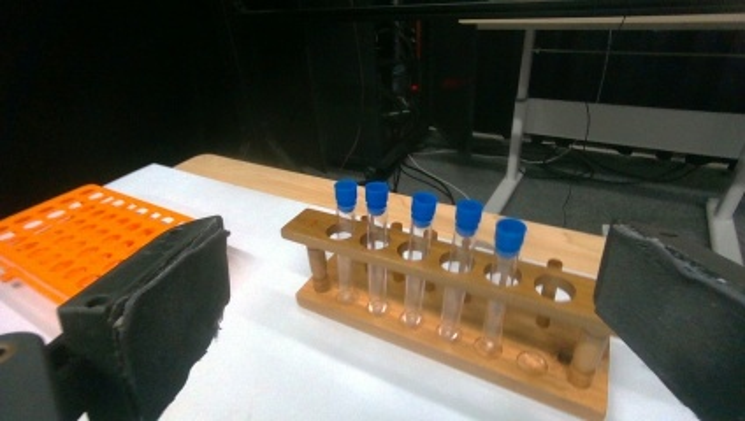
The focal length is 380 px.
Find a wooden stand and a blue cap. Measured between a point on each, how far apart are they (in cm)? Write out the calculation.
Wooden stand: at (549, 363), depth ≈ 25.9 cm
Blue cap: at (510, 227), depth ≈ 21.0 cm
Difference across the image ≈ 10.6 cm
Depth difference = 25.9 − 21.0 = 4.9 cm
Straight-line distance = √(difference across the image² + depth difference²) = √(10.6² + 4.9²) = 11.7 cm
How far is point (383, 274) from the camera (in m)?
0.292
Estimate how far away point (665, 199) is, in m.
1.548
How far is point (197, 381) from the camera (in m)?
0.284
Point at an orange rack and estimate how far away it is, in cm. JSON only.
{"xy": [69, 239], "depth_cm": 37.9}
